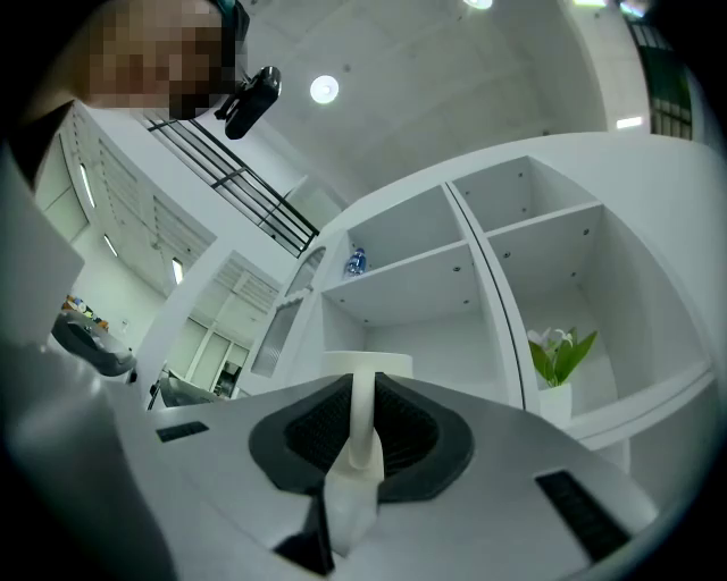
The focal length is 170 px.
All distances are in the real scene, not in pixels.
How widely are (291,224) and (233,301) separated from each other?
1929 mm

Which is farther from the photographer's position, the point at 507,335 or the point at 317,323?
the point at 317,323

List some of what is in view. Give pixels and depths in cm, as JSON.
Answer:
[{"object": "thin cup wall", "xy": [361, 414], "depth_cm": 10.1}]

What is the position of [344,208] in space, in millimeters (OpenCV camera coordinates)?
(-444, -1763, 3514)

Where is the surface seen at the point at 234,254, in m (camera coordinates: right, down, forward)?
(-1.420, -0.375, 1.587)

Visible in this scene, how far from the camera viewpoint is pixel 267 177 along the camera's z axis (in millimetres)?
2568

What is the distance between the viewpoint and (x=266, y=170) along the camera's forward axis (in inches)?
100.85

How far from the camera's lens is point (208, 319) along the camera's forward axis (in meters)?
3.942

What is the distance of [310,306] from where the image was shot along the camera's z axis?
1.467ft

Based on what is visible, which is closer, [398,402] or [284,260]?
[398,402]

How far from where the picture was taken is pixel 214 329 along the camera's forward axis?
436.5 centimetres

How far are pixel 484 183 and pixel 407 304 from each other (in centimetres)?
44.7

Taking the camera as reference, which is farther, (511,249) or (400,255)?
(400,255)

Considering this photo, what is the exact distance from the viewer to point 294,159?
283.2 centimetres

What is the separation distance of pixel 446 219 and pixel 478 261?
0.368m

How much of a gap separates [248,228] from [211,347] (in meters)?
5.461

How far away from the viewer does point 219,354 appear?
464.2 cm

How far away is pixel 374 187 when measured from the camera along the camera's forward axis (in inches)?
144.27
